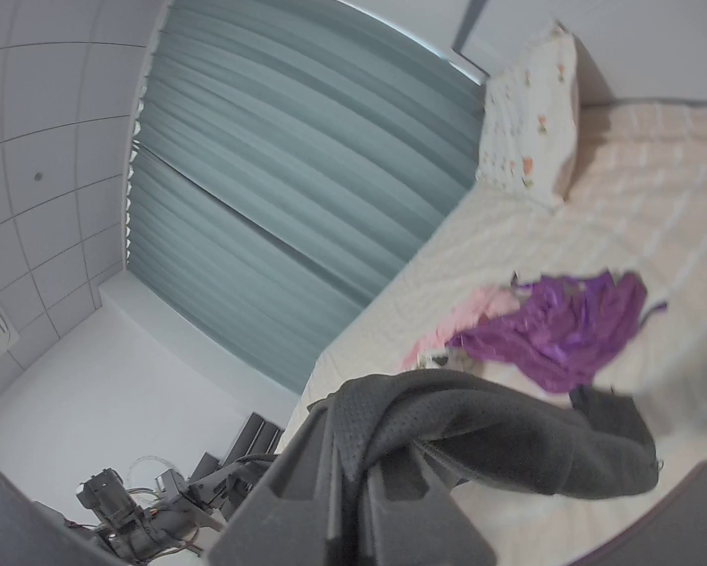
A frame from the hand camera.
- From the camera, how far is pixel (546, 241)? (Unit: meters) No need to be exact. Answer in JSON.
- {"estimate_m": 0.48}
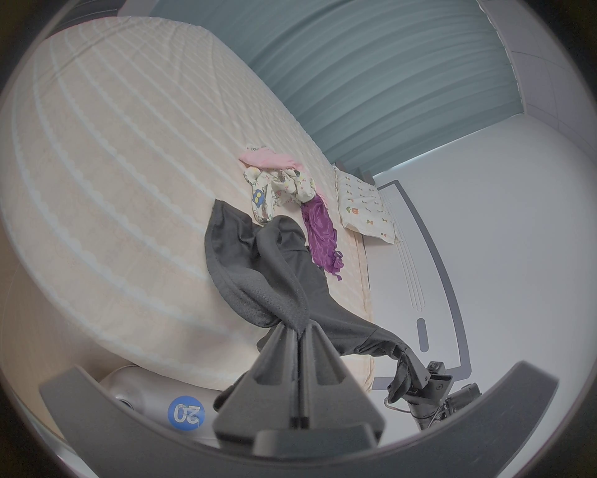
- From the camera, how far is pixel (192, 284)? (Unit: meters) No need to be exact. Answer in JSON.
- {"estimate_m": 0.23}
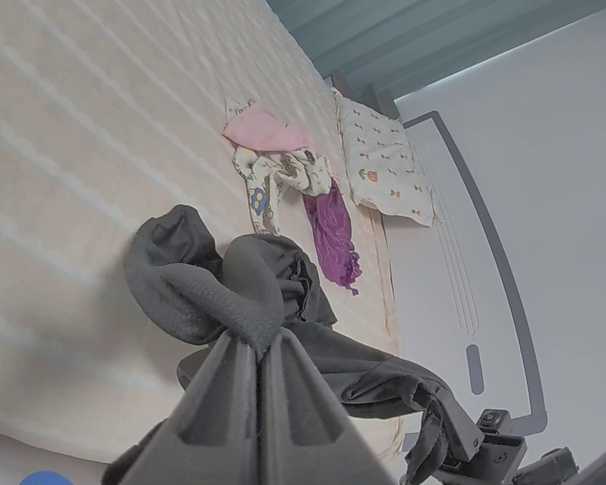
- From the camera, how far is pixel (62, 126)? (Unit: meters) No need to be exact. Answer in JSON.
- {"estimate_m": 0.23}
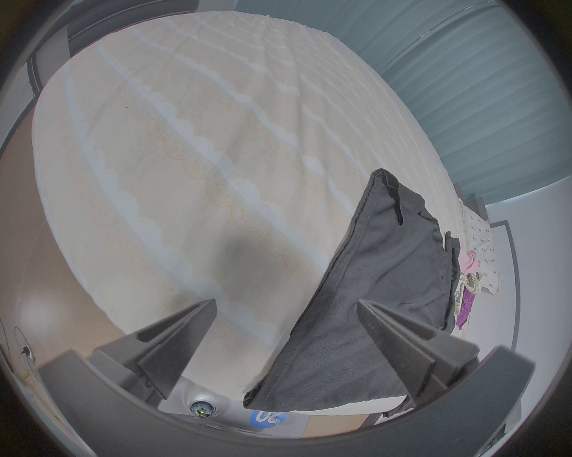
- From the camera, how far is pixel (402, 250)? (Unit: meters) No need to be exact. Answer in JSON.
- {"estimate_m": 0.20}
